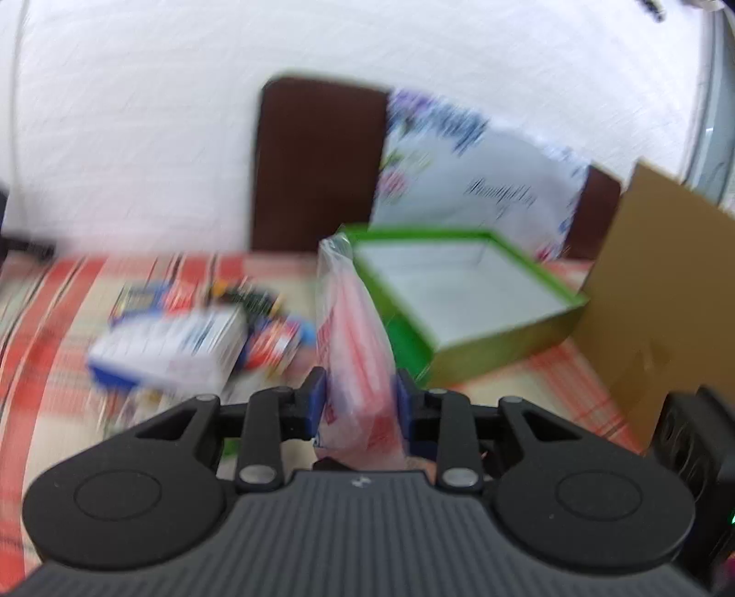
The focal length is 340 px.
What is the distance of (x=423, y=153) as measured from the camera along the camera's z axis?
0.45 m

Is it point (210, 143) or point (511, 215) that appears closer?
point (210, 143)

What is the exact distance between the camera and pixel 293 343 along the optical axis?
0.30 metres

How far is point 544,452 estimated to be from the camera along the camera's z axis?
0.206 feet

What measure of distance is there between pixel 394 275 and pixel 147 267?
33.4cm

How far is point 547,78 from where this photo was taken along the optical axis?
0.45m

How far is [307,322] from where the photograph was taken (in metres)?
0.36

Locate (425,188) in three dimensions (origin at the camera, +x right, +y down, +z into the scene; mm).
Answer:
(97, -160, 484)

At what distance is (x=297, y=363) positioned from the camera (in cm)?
30.6

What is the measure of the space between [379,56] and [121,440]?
47.7cm

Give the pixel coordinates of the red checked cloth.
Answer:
(55, 349)

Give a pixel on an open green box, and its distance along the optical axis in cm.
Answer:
[506,342], 32.5 cm

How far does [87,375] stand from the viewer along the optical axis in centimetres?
22.7

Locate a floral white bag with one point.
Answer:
[473, 170]

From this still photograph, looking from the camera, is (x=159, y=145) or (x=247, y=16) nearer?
(x=247, y=16)

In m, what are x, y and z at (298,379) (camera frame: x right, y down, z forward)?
(-0.053, 0.071, 0.291)

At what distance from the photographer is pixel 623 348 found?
32.5 centimetres

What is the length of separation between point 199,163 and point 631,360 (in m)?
0.59

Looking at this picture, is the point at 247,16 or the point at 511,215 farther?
the point at 511,215

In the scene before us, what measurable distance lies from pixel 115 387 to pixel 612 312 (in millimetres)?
526
